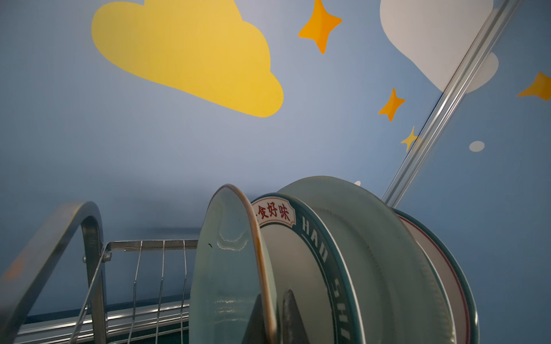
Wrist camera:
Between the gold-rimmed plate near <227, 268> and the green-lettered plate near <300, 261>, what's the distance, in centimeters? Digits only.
6.8
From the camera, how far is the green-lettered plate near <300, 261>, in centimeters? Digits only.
13.5
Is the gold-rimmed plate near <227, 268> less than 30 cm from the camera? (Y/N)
Y
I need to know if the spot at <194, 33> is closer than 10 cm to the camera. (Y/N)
N
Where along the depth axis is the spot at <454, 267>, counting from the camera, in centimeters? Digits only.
16.3
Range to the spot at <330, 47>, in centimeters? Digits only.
31.2
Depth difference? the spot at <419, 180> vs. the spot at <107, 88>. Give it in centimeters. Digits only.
31.3
